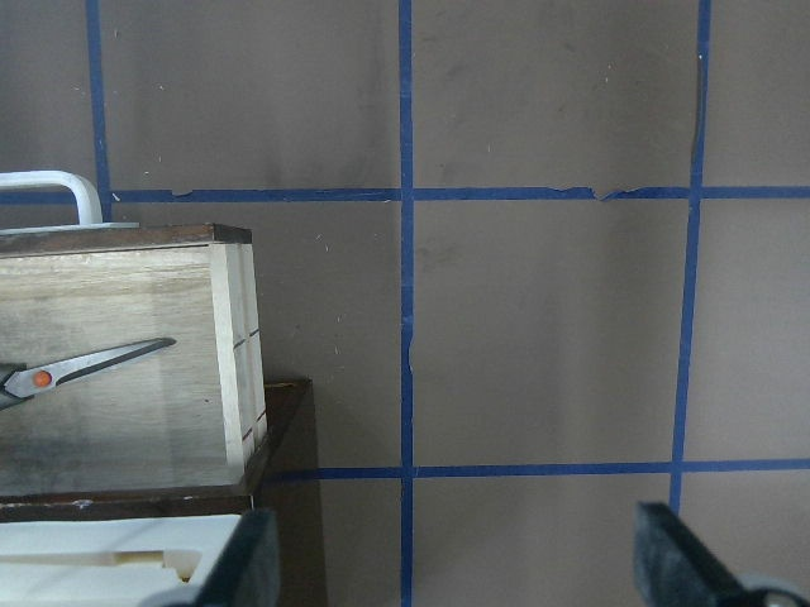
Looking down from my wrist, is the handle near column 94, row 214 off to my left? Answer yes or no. Yes.
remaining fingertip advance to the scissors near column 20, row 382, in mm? 186
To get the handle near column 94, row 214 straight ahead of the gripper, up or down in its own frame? up
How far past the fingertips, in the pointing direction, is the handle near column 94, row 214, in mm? 241
